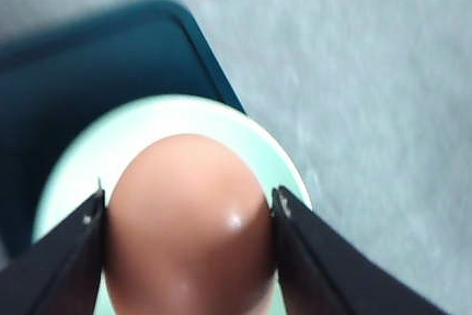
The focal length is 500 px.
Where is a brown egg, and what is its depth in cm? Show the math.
Pixel: (191, 261)
Edges: (107, 242), (271, 242)
Apparent span = 271 - 107 = 164 px
Physical span ≈ 3.7 cm
Distance from the camera = focal length * physical span / apparent span = 500 * 3.7 / 164 = 11.3 cm
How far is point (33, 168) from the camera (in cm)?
28.2
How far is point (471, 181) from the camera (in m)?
0.383
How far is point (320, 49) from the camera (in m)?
0.382
